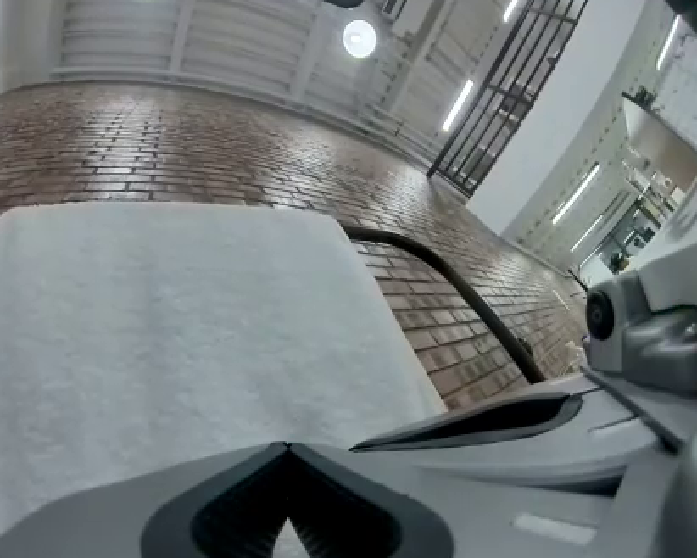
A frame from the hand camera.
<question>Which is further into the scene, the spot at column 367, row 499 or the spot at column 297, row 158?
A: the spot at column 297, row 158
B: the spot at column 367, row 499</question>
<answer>A</answer>
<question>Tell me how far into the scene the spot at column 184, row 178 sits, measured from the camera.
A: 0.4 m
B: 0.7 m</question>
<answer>B</answer>
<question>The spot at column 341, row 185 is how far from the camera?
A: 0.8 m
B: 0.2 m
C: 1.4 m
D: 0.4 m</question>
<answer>C</answer>
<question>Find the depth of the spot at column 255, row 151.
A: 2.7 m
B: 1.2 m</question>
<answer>B</answer>
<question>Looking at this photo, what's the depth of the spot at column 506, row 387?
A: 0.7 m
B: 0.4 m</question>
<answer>A</answer>
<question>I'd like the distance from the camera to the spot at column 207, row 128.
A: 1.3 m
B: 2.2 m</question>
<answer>A</answer>
